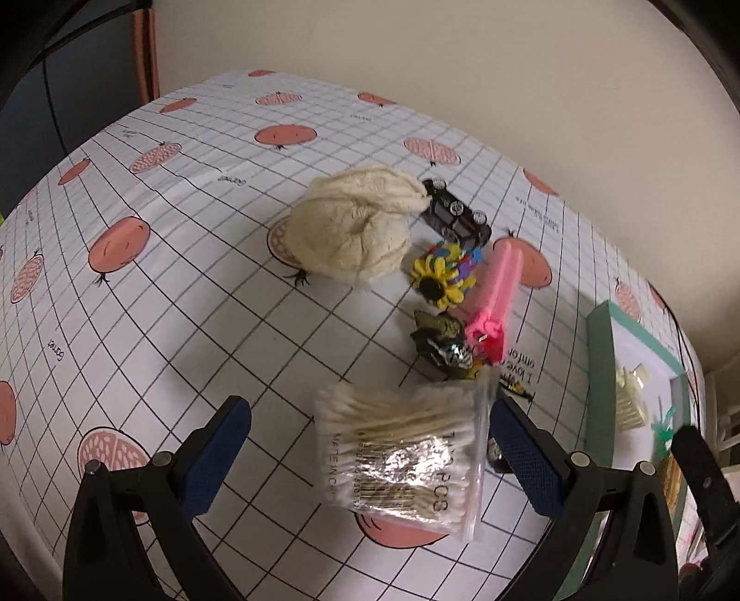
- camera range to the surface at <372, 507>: 10.1 centimetres
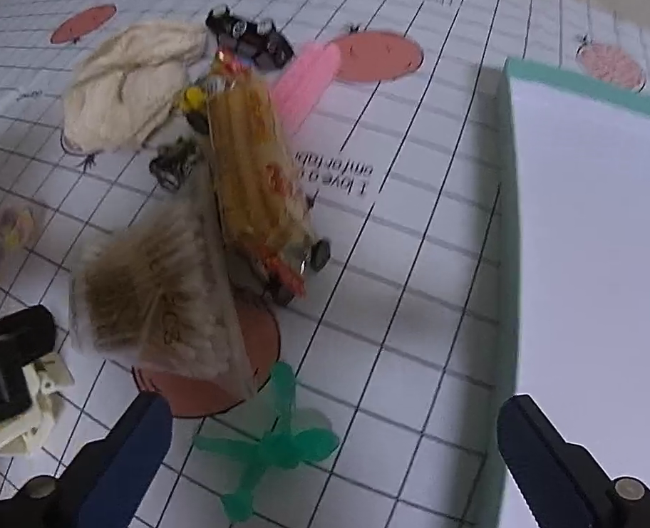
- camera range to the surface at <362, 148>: 23.7 centimetres
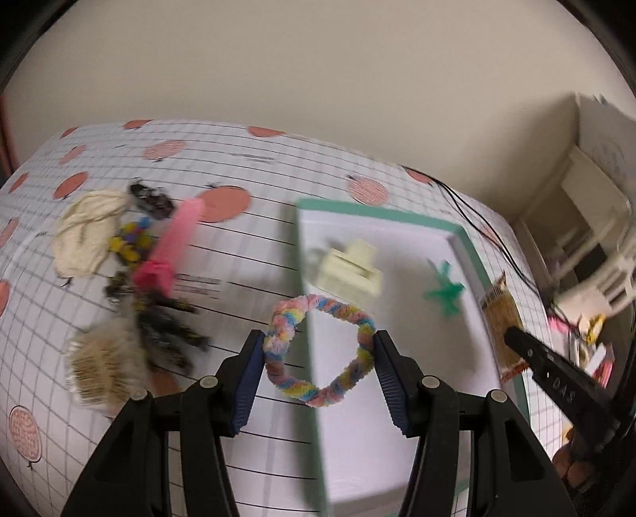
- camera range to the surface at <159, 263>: 17.0 centimetres
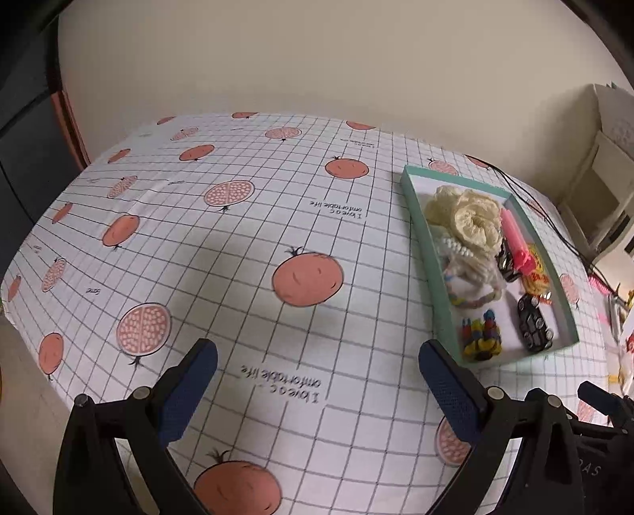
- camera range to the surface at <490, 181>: 41.4 centimetres
